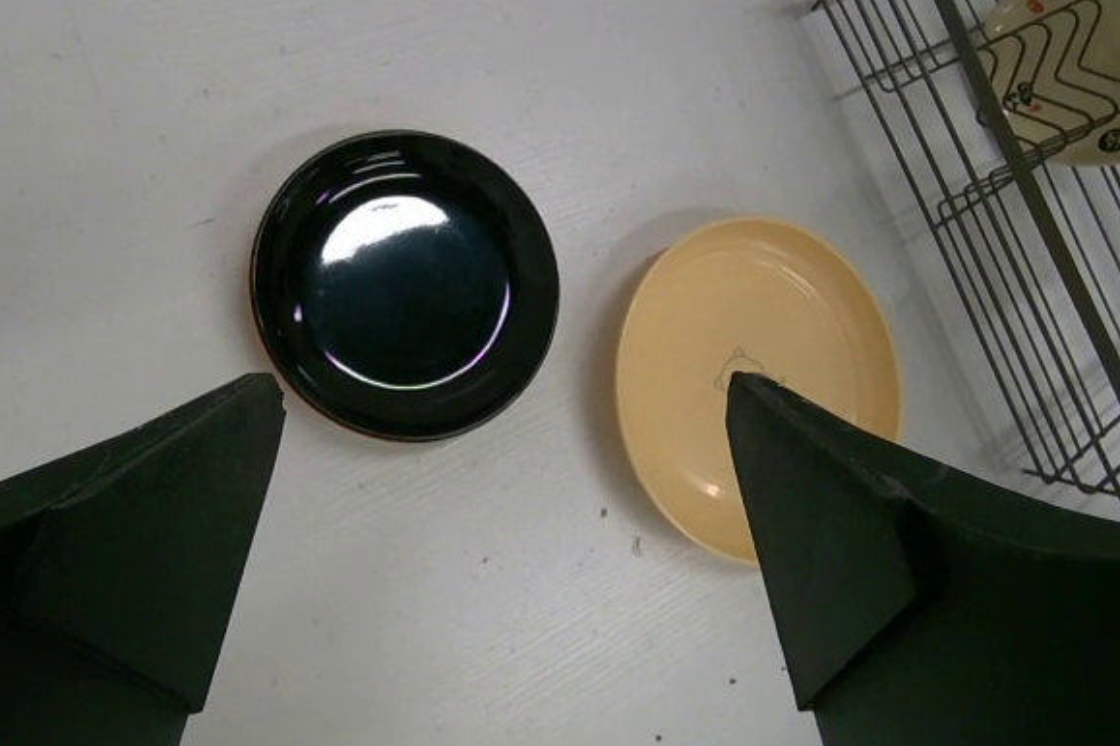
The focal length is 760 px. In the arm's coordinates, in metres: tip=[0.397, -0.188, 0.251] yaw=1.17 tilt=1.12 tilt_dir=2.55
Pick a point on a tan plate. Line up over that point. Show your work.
Tan plate: at (751, 294)
Going straight down, the gripper lands at: (346, 429)
Gap right in the image ≈ 0.238 m
Gap up in the image ≈ 0.082 m
Image right, in the arm's axes = (cos(yaw), sin(yaw)) = (cos(1.17), sin(1.17)) = (0.390, 0.921)
Image up, in the arm's axes = (-sin(yaw), cos(yaw)) = (-0.921, 0.390)
Move = gap right × image right + gap up × image up = 0.238 × (0.390, 0.921) + 0.082 × (-0.921, 0.390) = (0.017, 0.251) m
Target = tip + move = (0.397, -0.188) + (0.017, 0.251) = (0.414, 0.063) m
Distance to move = √(0.017² + 0.251²) = 0.252 m
Lined up already (within 0.02 m)? 0.252 ≥ 0.02, so no
